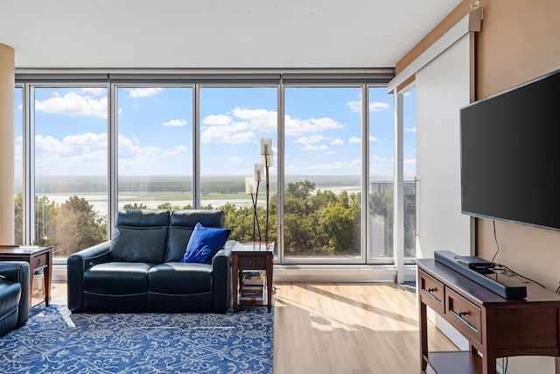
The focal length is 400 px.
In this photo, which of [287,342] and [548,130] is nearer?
[548,130]

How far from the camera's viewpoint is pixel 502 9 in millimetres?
2643

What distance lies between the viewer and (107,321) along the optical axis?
141 inches

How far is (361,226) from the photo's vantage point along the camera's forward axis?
17.4 ft

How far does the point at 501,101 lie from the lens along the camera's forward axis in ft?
7.78

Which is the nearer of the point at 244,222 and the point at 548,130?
the point at 548,130

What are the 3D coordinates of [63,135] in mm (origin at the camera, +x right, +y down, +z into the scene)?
(-2906, -693, 5371)

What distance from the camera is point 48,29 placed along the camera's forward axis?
12.5ft

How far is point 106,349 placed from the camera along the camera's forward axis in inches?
119

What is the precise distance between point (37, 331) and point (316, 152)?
3625 millimetres

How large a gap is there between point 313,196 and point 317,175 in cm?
28

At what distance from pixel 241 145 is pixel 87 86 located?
2.19 meters

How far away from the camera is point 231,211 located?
5.34 metres

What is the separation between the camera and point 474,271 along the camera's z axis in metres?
2.24

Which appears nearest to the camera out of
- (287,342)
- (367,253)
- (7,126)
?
(287,342)

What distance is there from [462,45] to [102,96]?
14.4 ft

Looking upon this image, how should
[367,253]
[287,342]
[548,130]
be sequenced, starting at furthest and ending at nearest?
[367,253], [287,342], [548,130]

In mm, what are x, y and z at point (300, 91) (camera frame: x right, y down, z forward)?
(275, -1274, 5348)

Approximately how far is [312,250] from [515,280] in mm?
3383

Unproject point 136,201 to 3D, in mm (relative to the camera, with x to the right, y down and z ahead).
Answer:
(-1916, 186, 5328)

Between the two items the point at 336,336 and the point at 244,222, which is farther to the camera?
the point at 244,222

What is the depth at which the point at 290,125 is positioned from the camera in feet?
17.6

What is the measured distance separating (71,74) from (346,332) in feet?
15.0
